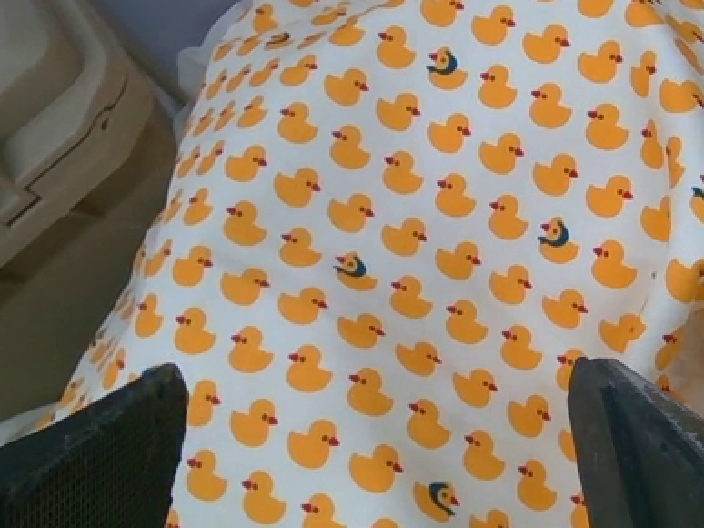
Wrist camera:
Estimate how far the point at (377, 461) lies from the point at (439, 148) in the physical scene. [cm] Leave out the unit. 11.6
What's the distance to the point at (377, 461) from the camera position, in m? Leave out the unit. 0.247
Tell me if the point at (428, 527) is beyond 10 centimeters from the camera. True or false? True.
